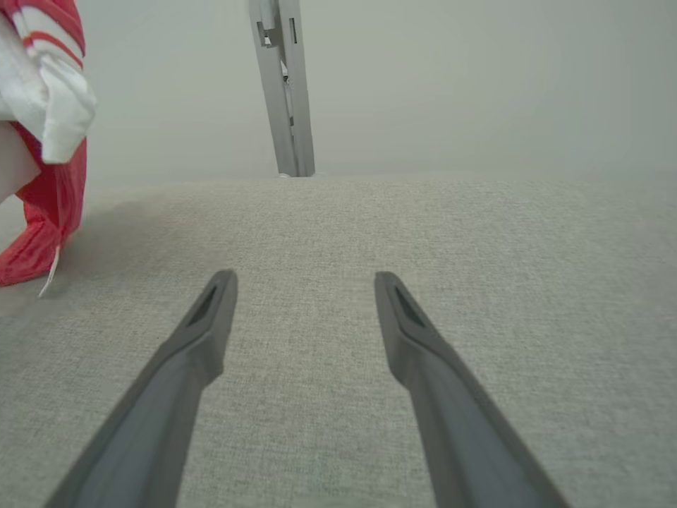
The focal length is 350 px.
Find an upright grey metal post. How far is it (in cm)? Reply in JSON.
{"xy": [283, 92], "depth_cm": 60.8}
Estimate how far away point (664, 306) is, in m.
0.18
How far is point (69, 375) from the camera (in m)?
0.20
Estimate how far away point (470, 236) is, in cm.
25.0
